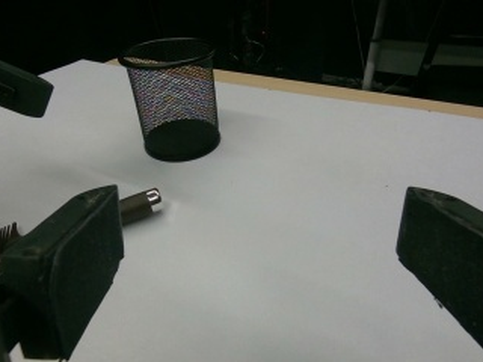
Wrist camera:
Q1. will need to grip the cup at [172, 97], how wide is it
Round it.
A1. I'd estimate 7 cm.

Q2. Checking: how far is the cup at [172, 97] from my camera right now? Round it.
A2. About 29 cm.

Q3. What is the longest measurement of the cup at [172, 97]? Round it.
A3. That's around 12 cm.

